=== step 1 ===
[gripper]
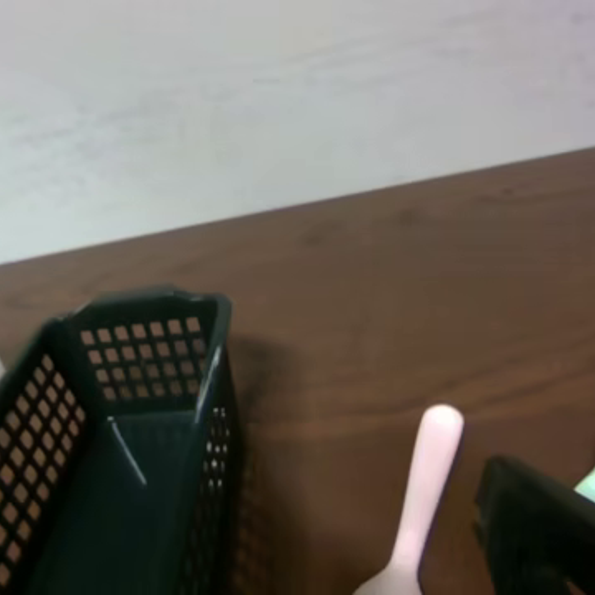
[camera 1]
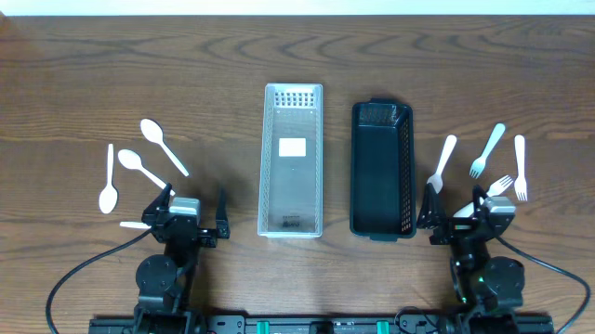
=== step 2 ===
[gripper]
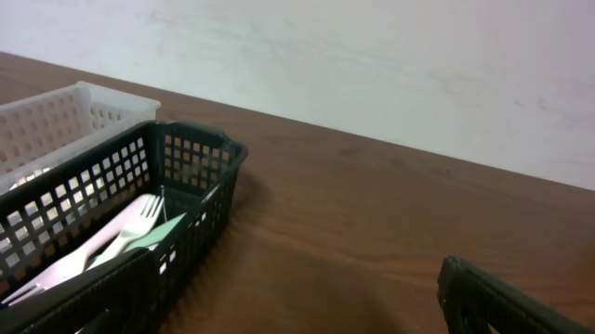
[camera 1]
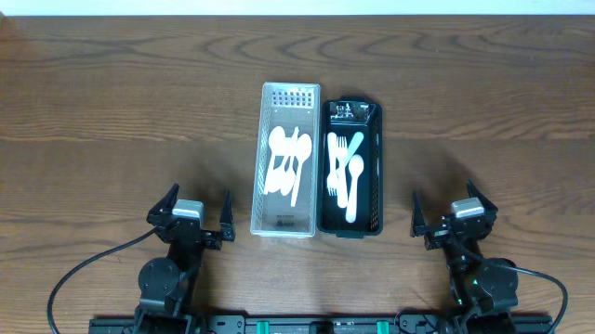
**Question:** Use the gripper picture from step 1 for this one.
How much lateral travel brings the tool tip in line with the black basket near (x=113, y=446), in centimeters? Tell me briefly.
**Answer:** 7.5 centimetres to the left.

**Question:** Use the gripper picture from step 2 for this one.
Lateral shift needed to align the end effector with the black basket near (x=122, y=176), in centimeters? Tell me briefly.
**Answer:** Looks like 18.5 centimetres to the left.

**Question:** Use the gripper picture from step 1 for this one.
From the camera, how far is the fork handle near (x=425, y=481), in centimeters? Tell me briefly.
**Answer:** About 27.8 centimetres.

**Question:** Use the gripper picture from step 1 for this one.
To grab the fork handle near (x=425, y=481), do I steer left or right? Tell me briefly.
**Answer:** Right, as far as I can tell.

